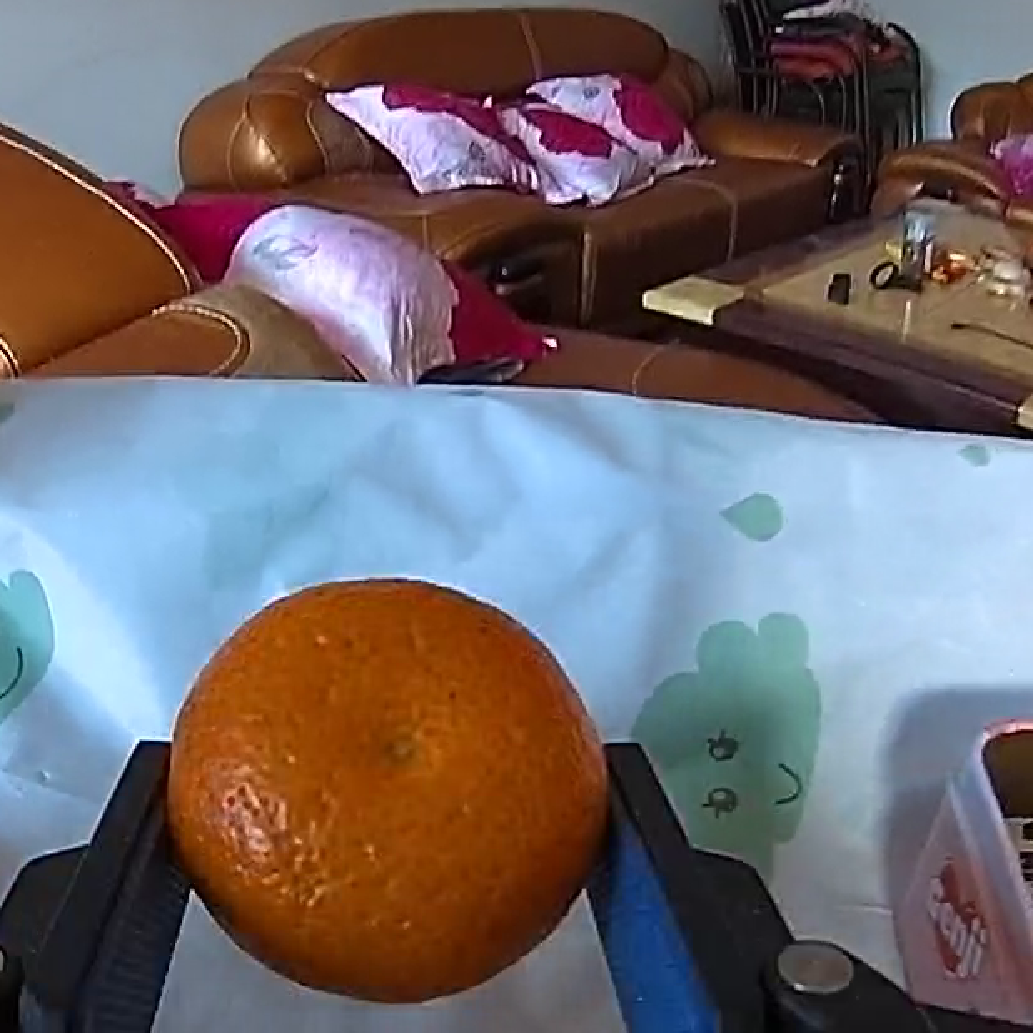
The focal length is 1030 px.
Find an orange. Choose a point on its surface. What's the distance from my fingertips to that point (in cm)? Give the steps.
Where the fingertips would meet: at (389, 786), depth ≈ 12.9 cm
Orange: at (382, 781), depth ≈ 9.2 cm
Forward = object depth − fingertip depth = 9.2 − 12.9 = -3.7 cm
Right of the fingertips ≈ -0.1 cm
Down from the fingertips ≈ -1.1 cm
Total distance = √(forward² + right² + down²) = √((-3.7)² + (-0.1)² + (-1.1)²) = 3.9 cm
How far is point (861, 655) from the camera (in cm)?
21.0
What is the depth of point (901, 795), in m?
0.21
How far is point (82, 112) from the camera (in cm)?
231.2
